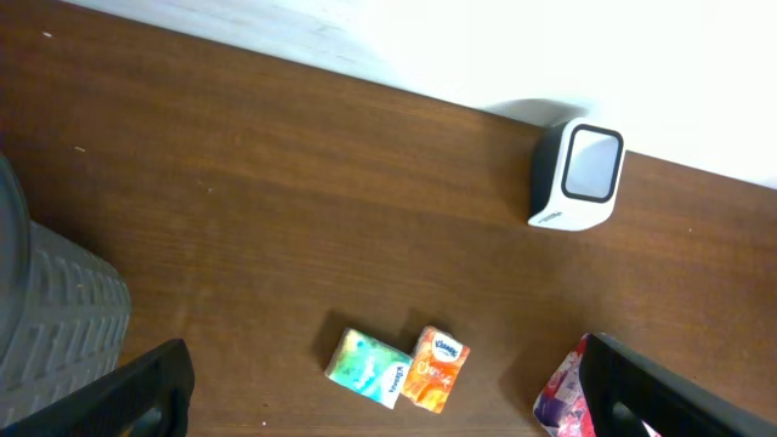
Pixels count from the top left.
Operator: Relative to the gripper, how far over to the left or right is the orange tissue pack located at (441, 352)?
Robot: right 0.054 m
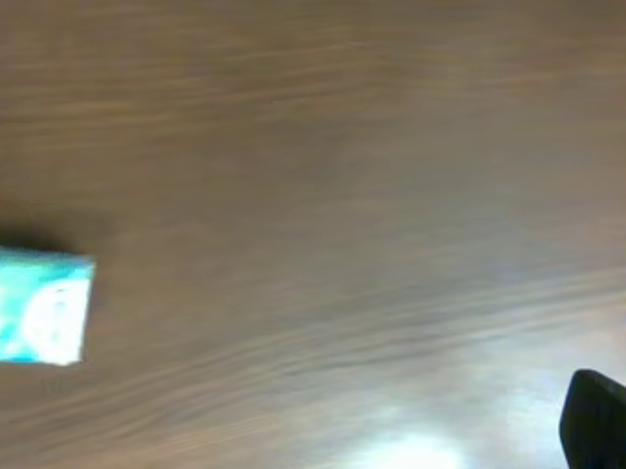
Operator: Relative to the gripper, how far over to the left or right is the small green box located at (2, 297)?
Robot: left 0.131 m
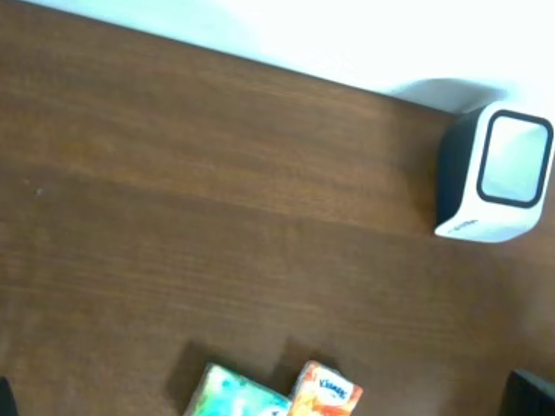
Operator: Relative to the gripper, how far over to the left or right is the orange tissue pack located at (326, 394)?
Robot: right 0.054 m
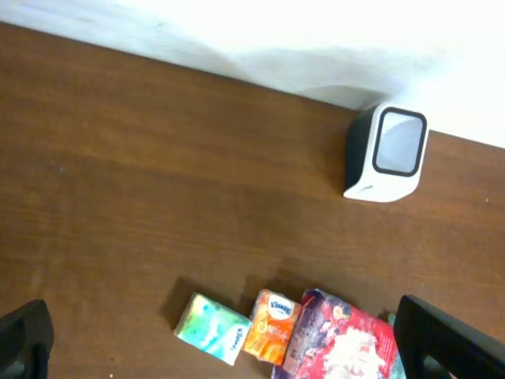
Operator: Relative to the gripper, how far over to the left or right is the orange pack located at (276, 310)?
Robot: right 0.060 m
